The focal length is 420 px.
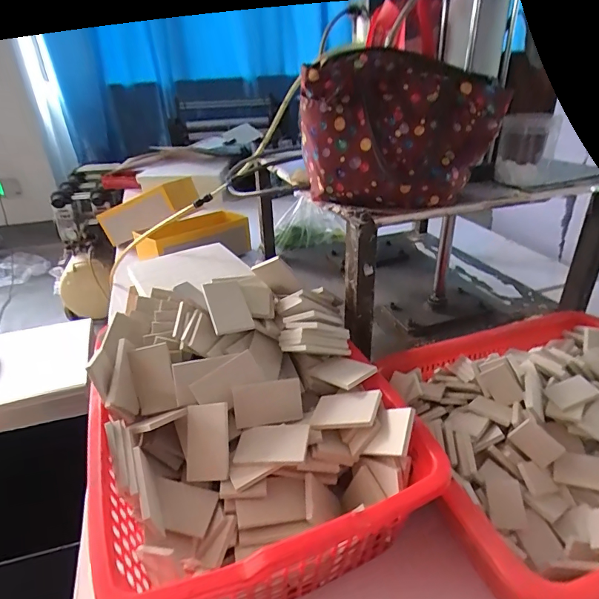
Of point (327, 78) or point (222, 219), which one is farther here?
point (222, 219)

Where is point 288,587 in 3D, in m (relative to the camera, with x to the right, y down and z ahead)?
(-0.012, 0.303, 0.441)

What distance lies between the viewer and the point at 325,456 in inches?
20.45

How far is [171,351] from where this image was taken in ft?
1.912

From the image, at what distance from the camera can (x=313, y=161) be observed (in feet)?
1.928

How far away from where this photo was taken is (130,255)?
113.4cm

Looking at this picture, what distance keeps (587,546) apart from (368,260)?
41.1cm

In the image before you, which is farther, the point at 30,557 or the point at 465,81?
the point at 30,557

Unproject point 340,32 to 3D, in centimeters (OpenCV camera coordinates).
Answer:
(8.3, -53.5, 84.2)

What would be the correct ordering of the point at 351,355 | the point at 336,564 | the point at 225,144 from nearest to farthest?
the point at 336,564 < the point at 351,355 < the point at 225,144

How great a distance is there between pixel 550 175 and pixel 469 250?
45.1 centimetres

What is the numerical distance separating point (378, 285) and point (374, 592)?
0.610m

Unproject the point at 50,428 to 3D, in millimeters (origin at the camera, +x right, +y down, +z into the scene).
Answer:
(-586, 304, 985)

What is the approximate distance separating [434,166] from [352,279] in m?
0.189

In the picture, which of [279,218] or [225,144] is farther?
[225,144]

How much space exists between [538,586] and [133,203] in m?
1.299

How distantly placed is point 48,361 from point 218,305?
159.9 cm

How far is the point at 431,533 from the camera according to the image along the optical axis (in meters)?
0.527

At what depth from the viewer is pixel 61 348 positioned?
1.778 m

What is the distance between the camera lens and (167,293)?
2.117 ft

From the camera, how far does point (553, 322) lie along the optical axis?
0.701 metres

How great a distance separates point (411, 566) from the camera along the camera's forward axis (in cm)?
49.9

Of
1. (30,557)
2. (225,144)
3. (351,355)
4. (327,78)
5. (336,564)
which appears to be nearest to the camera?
(336,564)
